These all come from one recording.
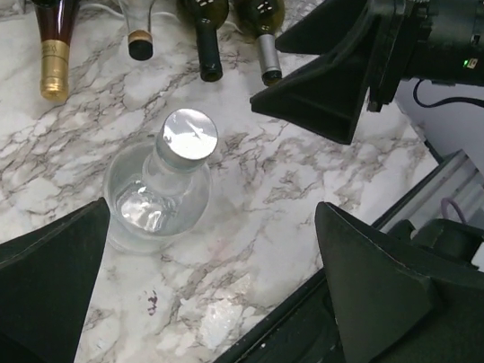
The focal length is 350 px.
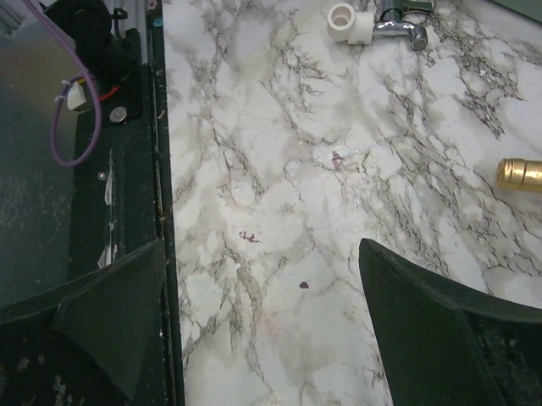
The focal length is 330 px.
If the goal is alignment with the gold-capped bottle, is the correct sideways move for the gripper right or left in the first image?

Left.

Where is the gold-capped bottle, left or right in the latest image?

Right.

